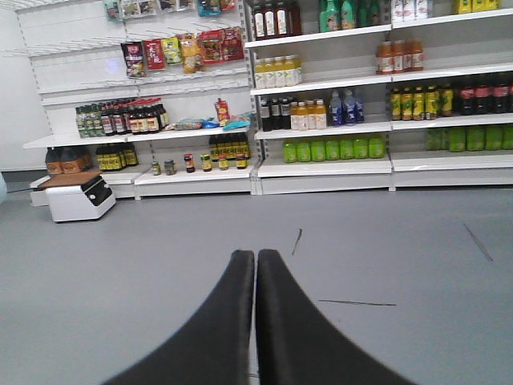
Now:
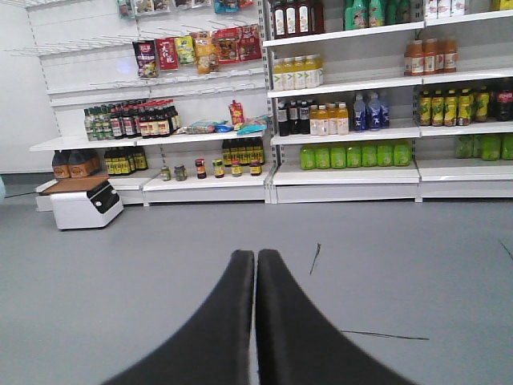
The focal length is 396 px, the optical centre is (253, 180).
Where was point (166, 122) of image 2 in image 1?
[155, 119]
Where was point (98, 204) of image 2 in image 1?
[93, 197]
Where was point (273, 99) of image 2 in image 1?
[256, 97]
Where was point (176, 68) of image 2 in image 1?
[163, 68]
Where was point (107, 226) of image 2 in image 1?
[101, 218]
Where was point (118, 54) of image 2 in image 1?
[106, 55]
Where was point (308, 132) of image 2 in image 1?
[289, 127]
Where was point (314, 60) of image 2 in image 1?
[293, 60]
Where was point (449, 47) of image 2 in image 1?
[415, 48]
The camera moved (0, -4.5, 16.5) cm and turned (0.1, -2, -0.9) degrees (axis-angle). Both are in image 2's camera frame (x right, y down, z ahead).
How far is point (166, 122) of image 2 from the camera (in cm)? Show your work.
Match in image 1: (155, 119)
Lens distortion: small
With the camera's turn undone = (155, 119) rotated by (-0.1, 2, 0.9) degrees = (171, 119)
Shift in x = 171 - 166 = 5 px, too small to triangulate
Depth ≈ 270.0 cm
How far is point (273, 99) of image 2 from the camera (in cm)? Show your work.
Match in image 1: (256, 97)
Lens distortion: small
With the camera's turn undone = (256, 97) rotated by (-0.1, 2, 0.9) degrees = (271, 98)
Shift in x = 271 - 273 = -2 px, too small to triangulate
Depth ≈ 269.4 cm
